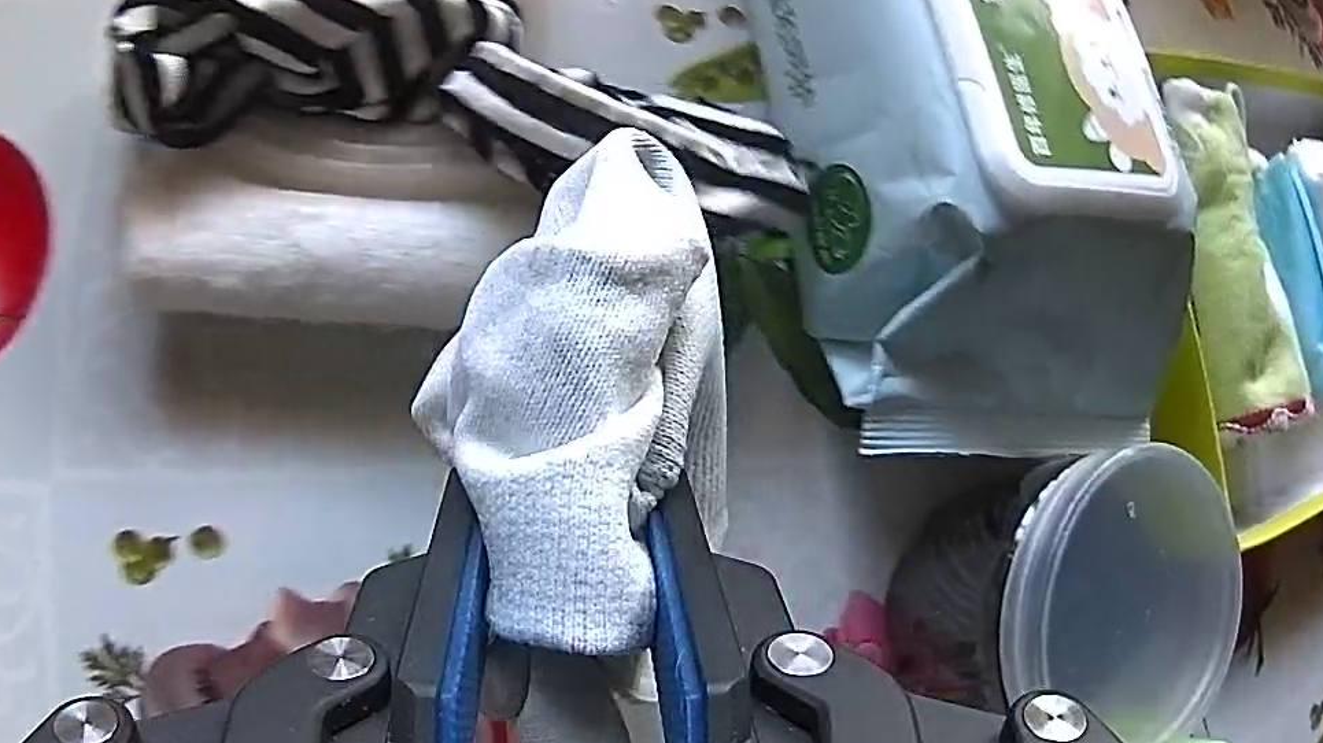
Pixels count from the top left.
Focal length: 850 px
For a two-finger grasp, how wide is the white cloth at pixel [575, 391], in inches?
Just about 1.8 in.
How far from the camera would you say the white cloth at pixel [575, 391] is, in inches?
4.0 in.
